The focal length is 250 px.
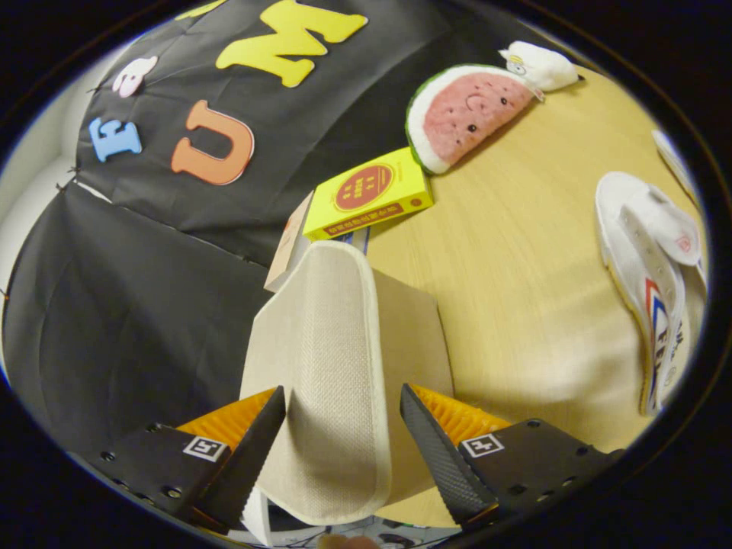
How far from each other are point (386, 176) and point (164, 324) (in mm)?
926

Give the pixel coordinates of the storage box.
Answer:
(412, 328)

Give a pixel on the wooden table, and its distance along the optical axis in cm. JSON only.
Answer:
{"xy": [523, 305], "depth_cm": 21.3}

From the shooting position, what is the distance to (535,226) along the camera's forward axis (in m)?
0.226

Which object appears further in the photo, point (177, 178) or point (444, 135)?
point (177, 178)

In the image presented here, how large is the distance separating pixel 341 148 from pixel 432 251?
1.531 ft

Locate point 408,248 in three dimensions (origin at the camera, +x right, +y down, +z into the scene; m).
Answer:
(0.070, -0.048, 0.398)

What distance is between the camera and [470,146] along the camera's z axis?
12.46 inches

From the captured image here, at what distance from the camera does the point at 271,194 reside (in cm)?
72.6

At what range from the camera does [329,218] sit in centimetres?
45.5

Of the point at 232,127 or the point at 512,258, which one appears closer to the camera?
the point at 512,258

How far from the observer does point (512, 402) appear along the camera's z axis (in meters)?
0.173

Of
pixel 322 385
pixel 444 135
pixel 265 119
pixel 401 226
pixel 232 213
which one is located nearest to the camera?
pixel 322 385

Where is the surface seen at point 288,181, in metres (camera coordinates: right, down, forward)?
(-0.236, -0.334, 0.689)

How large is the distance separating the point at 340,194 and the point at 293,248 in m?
0.172

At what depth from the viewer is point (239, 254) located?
0.945 meters

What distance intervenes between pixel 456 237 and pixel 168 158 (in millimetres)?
955

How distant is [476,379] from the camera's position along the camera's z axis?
22.0 cm

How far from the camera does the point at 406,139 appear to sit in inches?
22.25
